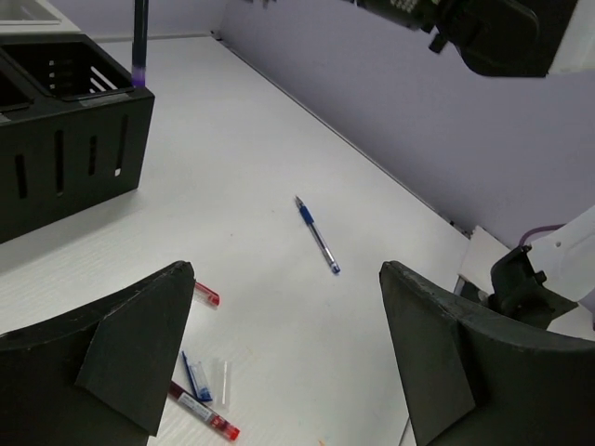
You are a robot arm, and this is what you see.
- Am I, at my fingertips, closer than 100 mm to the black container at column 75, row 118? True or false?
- False
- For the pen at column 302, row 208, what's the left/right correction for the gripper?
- 1.0 cm to the right, roughly.
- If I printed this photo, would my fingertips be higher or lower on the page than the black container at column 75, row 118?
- The fingertips are lower in the photo.
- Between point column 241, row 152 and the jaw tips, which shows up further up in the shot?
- Point column 241, row 152 is further up in the shot.
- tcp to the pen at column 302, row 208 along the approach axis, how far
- Close to 27.6 cm.
